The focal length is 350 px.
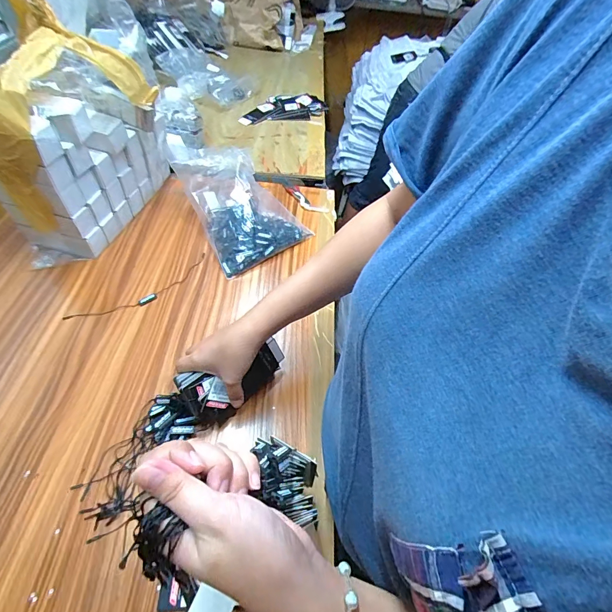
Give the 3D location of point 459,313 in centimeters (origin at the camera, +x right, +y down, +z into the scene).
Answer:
(7.7, 0.4, 17.5)

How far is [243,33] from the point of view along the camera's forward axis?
4.317ft

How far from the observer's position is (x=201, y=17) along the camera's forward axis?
1.226 metres

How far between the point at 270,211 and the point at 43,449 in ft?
1.663

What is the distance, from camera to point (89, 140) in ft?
1.774

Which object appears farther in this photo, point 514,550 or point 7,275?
point 7,275

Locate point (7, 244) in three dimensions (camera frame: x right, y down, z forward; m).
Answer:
(-0.512, -0.105, 0.596)

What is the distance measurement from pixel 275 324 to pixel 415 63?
179.5 cm

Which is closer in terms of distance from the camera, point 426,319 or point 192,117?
point 426,319

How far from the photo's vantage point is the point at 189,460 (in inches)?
7.69

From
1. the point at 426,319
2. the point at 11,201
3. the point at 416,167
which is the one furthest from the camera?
the point at 11,201

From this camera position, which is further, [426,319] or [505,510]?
[426,319]

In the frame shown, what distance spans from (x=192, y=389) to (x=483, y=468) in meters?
0.334

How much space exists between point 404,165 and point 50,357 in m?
0.511

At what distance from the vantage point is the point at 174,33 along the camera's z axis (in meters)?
1.089

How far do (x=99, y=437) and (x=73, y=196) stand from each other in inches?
14.02

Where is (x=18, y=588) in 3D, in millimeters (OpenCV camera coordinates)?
(-275, 270, 333)

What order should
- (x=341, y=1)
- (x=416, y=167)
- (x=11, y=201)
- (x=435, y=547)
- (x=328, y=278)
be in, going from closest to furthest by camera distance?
(x=435, y=547)
(x=416, y=167)
(x=328, y=278)
(x=11, y=201)
(x=341, y=1)

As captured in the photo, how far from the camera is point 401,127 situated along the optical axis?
0.283 meters

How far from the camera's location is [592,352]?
12.5cm

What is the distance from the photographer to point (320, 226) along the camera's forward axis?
707 millimetres

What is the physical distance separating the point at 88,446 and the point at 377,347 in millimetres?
390

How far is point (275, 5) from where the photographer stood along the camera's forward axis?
1.269 metres
